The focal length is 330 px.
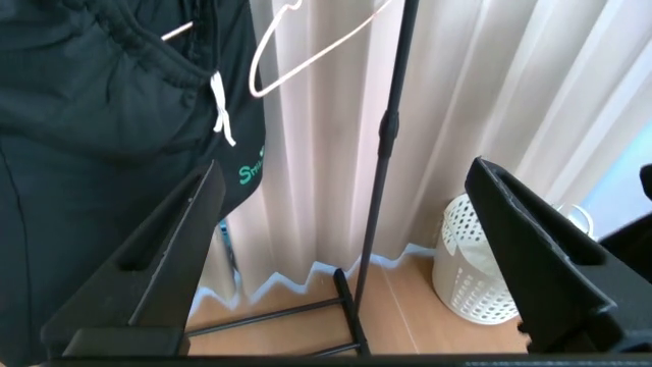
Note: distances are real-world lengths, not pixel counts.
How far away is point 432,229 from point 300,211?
59.3 centimetres

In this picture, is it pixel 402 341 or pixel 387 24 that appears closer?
pixel 387 24

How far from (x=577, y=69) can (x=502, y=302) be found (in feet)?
2.254

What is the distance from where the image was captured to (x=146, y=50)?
0.382 metres

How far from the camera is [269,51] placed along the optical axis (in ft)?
2.109

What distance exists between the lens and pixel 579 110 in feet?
3.170

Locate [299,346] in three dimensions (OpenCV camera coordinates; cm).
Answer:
(-8.2, 54.8, 110.9)

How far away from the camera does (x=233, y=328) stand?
1142mm

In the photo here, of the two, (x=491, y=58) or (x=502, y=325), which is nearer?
(x=491, y=58)

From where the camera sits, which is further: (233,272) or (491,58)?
(233,272)

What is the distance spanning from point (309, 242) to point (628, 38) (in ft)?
3.370

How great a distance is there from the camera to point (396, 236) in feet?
4.029

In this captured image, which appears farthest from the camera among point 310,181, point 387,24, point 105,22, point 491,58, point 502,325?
point 502,325

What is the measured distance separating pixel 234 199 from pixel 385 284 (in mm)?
793

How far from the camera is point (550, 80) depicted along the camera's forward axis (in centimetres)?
87.5

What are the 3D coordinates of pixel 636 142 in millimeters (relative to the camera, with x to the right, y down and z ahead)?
(1046, -131, 1114)

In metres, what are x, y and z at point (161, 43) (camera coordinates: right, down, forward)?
(-0.186, -0.159, 0.383)

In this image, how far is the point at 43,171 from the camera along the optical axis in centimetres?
34.9

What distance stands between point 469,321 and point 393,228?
425 millimetres

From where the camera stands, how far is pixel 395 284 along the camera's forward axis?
4.222ft

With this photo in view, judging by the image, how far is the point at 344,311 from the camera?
1.197 m

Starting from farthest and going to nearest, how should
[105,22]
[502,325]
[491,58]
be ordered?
[502,325]
[491,58]
[105,22]

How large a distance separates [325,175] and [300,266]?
370 millimetres
